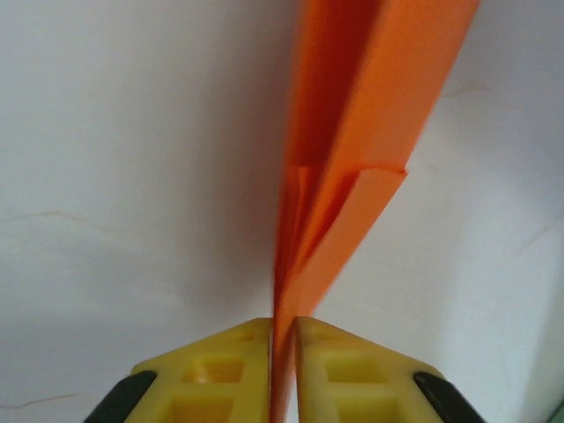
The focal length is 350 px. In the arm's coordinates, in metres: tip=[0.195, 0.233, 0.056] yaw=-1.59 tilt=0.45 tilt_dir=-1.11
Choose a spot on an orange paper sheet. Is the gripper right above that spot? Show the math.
Orange paper sheet: at (374, 61)
Spot straight below the gripper: (240, 273)
Error right in the image ~ 0.048 m
Error up in the image ~ 0.077 m
Image right, in the arm's axes = (cos(yaw), sin(yaw)) = (cos(-1.59), sin(-1.59)) = (-0.019, -1.000)
Image up, in the arm's axes = (-sin(yaw), cos(yaw)) = (1.000, -0.019)
Move = error right * image right + error up * image up = 0.048 * (-0.019, -1.000) + 0.077 * (1.000, -0.019) = (0.076, -0.049) m
Goal = tip + move = (0.195, 0.233) + (0.076, -0.049) = (0.271, 0.184) m
Distance to move = sqrt(0.076**2 + (-0.049)**2) = 0.090 m
Lined up (within 0.02 m)? 0.090 >= 0.02, so no
